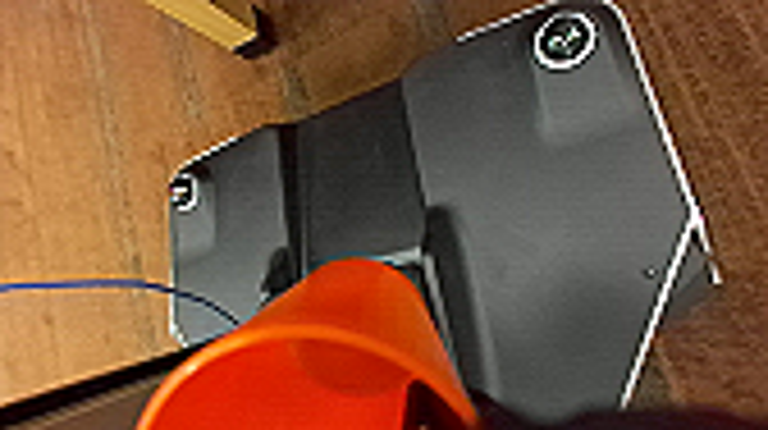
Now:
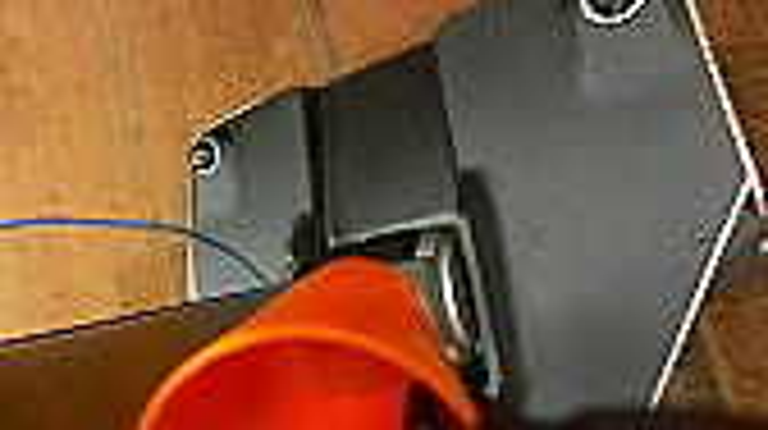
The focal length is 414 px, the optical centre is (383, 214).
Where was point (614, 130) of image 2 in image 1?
[570, 169]
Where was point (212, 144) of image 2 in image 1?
[189, 180]
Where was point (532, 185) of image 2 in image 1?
[495, 222]
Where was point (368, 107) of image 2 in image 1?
[341, 143]
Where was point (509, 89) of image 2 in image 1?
[472, 129]
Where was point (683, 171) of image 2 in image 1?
[632, 210]
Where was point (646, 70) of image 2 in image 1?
[597, 113]
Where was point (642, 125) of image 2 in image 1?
[594, 165]
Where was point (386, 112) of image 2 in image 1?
[358, 148]
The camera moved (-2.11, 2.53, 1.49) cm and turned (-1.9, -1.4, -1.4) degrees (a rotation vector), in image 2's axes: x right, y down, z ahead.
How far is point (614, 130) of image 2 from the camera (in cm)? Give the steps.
Match in image 1: (570, 169)
Lens distortion: small
Corrected for the turn = (570, 169) rotated by (1.9, 1.4, 1.4) degrees = (584, 159)
Shift in x = 584 - 614 = -30 px
Pixels from centre = 584 - 383 = 201 px
Depth = (focal length * move right - pixels from centre * move ahead) / shift = (414 * (-2.11) - 201 * 1.49) / (-30) = (-873.54 - 299.49) / (-30) = -1173.03 / (-30) = 39.1 cm
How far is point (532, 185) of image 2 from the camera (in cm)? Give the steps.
Match in image 1: (495, 222)
Lens distortion: small
Corrected for the turn = (495, 222) rotated by (1.9, 1.4, 1.4) degrees = (506, 211)
Shift in x = 506 - 532 = -26 px
Pixels from centre = 506 - 383 = 123 px
Depth = (focal length * move right - pixels from centre * move ahead) / shift = (414 * (-2.11) - 123 * 1.49) / (-26) = (-873.54 - 183.27) / (-26) = -1056.81 / (-26) = 40.6 cm
